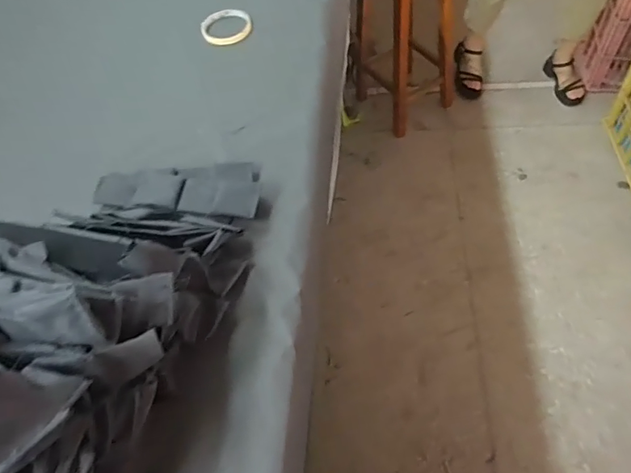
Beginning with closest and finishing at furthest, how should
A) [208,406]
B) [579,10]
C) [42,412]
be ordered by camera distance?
[42,412] < [208,406] < [579,10]

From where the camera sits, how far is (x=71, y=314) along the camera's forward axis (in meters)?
0.354

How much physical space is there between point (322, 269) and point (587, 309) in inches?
31.41

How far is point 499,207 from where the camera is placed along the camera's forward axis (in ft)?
4.861

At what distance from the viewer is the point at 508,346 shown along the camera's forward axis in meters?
1.239

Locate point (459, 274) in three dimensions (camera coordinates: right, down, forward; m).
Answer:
(0.447, 0.116, 1.351)

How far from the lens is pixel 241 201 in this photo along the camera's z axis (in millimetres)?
552

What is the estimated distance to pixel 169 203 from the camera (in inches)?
23.15

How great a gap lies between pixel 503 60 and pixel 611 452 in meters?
1.527

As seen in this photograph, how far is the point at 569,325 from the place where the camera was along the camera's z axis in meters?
1.253

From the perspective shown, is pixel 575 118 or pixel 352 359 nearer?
pixel 352 359

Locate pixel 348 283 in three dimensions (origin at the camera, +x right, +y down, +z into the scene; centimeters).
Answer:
(10.5, 14.0, 137.6)

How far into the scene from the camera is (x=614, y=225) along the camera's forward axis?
1.372 metres

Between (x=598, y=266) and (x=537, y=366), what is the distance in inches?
15.56

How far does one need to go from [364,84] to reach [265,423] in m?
1.670

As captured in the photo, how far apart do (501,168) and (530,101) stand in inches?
16.36

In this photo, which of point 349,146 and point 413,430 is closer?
point 413,430

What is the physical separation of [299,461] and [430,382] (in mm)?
854

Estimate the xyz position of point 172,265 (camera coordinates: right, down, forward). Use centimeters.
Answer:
(-13.5, 2.7, 45.8)

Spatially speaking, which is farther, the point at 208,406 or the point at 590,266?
the point at 590,266

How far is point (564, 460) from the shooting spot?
108.6cm

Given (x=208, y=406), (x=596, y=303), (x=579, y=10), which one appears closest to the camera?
(x=208, y=406)

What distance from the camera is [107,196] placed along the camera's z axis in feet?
1.988
